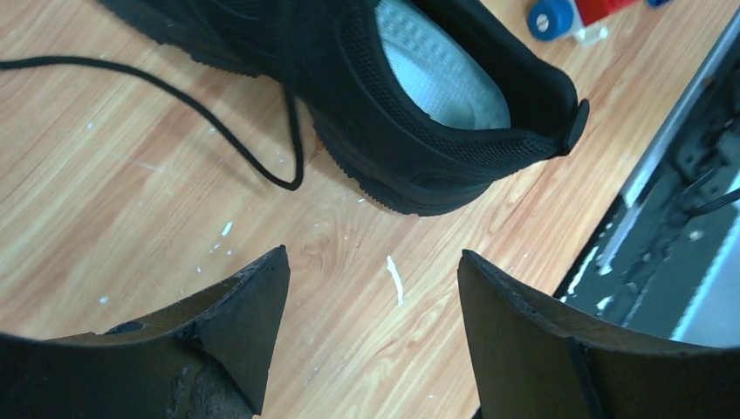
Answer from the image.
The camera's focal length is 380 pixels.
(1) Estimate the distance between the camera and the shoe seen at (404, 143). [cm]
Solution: The shoe seen at (404, 143) lies at roughly 15cm from the camera.
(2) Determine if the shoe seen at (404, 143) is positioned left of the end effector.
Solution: No
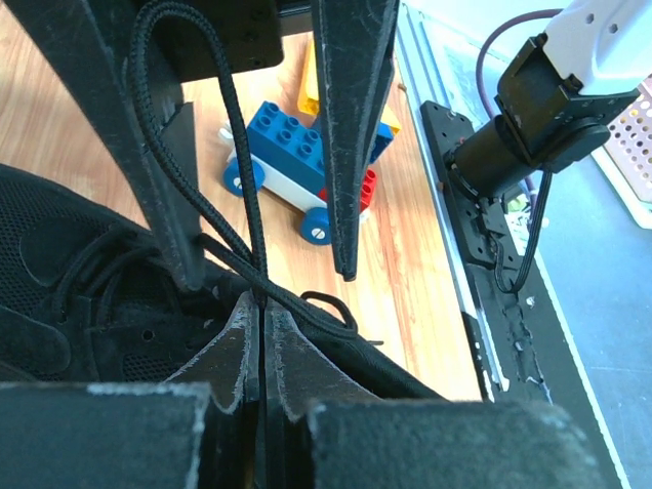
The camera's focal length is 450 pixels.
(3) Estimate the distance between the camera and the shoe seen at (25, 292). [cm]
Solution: The shoe seen at (25, 292) lies at roughly 15cm from the camera.
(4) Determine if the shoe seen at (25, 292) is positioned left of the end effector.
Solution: Yes
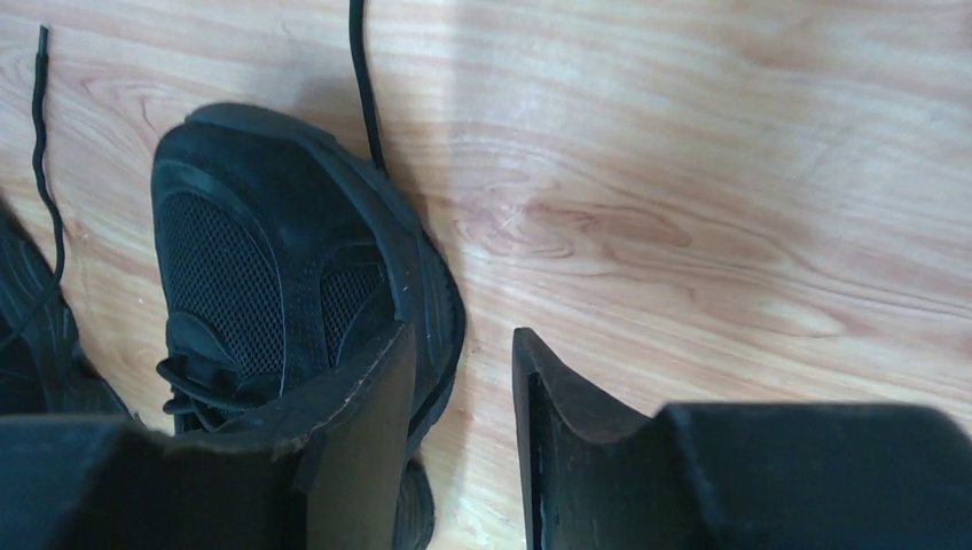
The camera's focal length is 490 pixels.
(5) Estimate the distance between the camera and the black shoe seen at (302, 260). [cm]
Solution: The black shoe seen at (302, 260) lies at roughly 15cm from the camera.
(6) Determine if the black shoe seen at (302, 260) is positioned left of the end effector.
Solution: Yes
